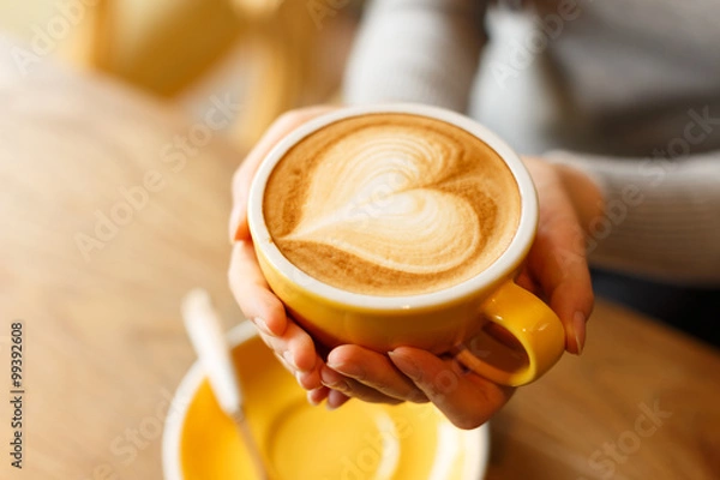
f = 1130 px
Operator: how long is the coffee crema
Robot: ~10.0 centimeters.
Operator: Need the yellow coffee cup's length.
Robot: ~12.4 centimeters.
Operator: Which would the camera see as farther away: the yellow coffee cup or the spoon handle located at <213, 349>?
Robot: The spoon handle.
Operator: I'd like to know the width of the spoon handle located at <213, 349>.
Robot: ~1.4 centimeters.
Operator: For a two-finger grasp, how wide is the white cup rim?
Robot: ~10.7 centimeters.
